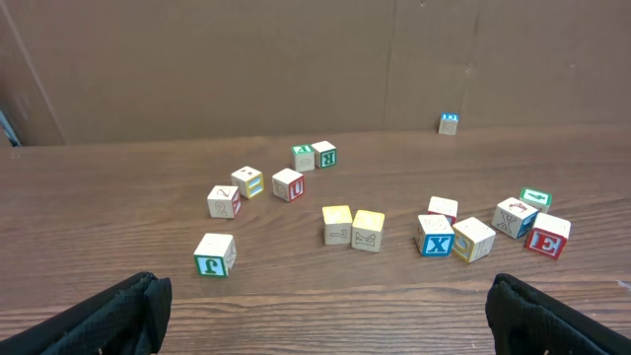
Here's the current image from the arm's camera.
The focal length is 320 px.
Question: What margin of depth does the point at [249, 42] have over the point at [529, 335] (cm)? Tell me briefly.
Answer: 46.9cm farther.

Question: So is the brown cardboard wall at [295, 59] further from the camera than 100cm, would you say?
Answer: nope

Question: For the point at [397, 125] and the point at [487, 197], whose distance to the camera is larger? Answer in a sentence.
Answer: The farther one is the point at [397, 125].

